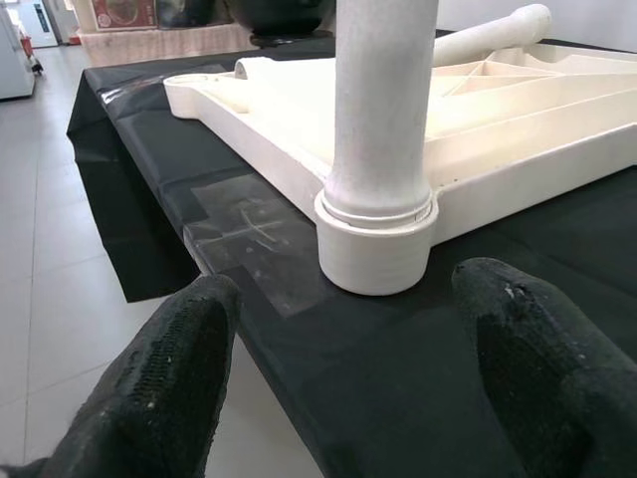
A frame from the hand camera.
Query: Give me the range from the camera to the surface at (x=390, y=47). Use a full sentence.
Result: The estimated depth of the surface at (x=390, y=47) from the camera is 13.9 centimetres.
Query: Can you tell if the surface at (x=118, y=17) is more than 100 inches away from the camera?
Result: nope
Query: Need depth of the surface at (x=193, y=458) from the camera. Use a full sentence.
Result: The distance from the camera to the surface at (x=193, y=458) is 7.1 centimetres.
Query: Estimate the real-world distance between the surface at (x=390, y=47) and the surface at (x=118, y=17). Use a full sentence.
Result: The surface at (x=390, y=47) and the surface at (x=118, y=17) are 119.7 centimetres apart.
